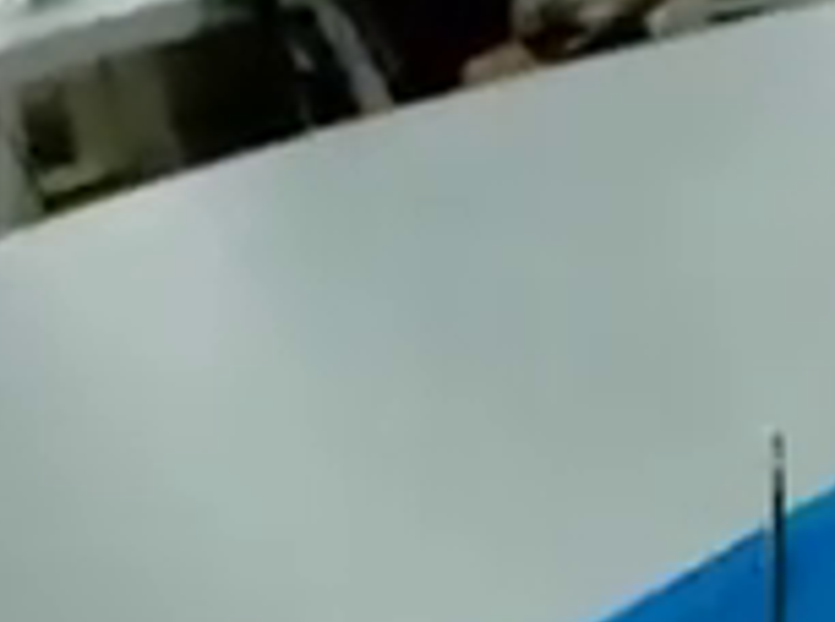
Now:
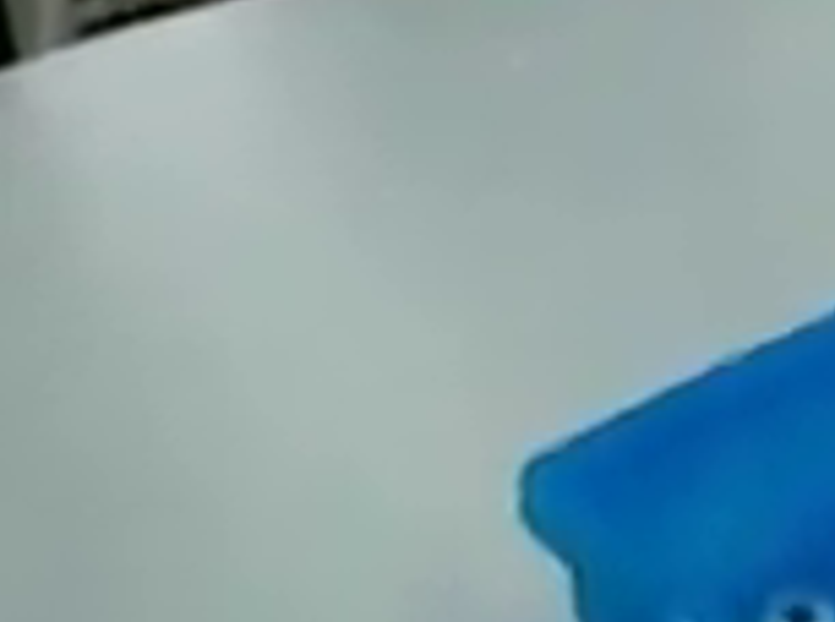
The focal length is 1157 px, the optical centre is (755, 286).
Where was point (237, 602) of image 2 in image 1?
out of view
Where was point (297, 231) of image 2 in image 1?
[205, 448]
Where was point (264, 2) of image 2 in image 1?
[200, 181]
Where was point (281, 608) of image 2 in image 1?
out of view
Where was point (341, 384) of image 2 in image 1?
out of view
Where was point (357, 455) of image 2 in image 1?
out of view
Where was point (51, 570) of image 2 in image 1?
out of view
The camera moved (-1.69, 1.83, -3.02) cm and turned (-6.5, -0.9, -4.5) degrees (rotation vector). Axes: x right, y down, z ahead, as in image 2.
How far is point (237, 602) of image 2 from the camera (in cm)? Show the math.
Same point in image 1: out of view, so can't triangulate
Estimated depth: about 23.0 cm
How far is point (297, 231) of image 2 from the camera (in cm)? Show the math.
Same point in image 1: (205, 448)
Lens distortion: too large to triangulate
Estimated depth: about 38.4 cm
